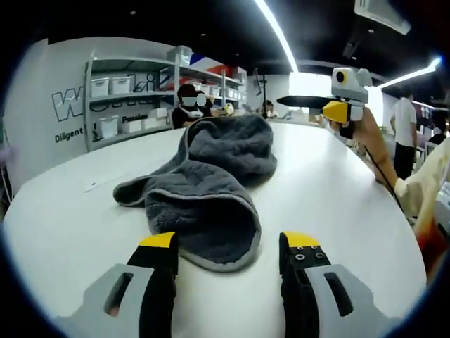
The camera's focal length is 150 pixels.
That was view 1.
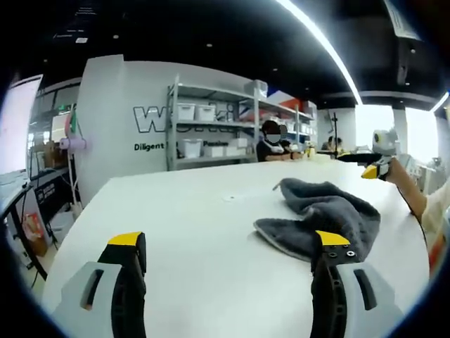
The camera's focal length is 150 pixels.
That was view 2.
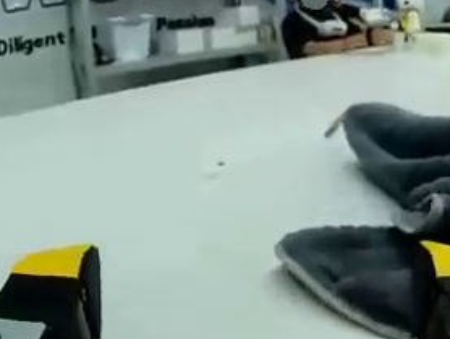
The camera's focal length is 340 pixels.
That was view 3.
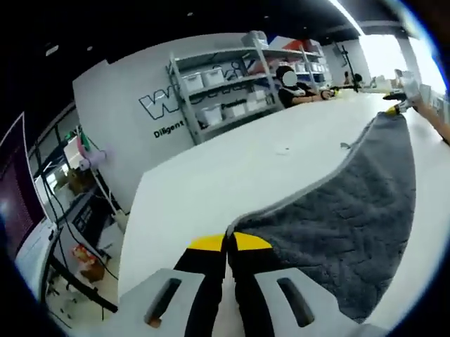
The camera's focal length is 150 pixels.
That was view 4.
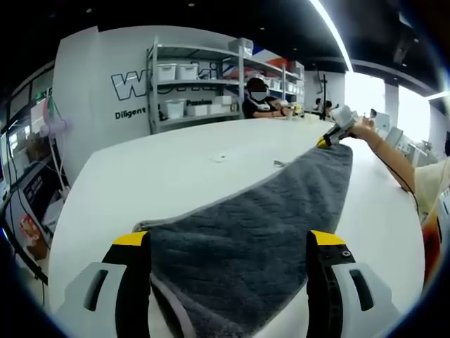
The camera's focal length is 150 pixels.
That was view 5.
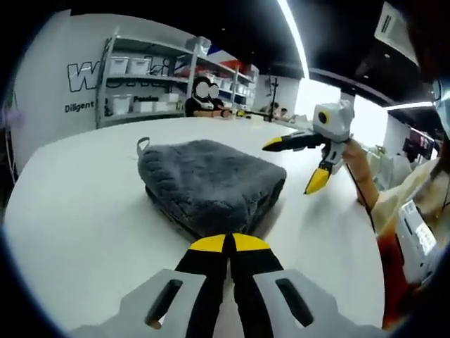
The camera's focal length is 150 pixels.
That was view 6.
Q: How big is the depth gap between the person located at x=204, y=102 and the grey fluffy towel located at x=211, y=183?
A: 4.7 feet
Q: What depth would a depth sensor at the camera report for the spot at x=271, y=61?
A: 14.3 feet
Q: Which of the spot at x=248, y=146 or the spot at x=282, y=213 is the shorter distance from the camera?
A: The spot at x=282, y=213
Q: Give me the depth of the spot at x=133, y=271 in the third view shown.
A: 0.8 feet
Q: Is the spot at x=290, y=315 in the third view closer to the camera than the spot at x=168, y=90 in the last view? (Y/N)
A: Y
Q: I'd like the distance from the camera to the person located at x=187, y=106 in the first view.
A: 5.0 feet
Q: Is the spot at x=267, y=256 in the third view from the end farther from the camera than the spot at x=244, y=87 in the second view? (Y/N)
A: N
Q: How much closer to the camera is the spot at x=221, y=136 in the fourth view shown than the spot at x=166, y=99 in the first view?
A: 6.0 feet
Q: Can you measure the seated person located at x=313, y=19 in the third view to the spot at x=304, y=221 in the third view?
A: 5.0 feet
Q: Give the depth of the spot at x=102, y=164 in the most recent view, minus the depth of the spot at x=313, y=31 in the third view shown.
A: -4.1 feet
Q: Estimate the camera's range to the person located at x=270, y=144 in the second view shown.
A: 5.7 feet
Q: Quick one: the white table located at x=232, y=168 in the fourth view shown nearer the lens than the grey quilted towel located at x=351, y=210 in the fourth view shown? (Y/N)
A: N
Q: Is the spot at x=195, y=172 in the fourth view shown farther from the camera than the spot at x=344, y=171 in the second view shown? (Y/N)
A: N
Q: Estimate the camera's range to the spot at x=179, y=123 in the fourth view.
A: 7.7 feet
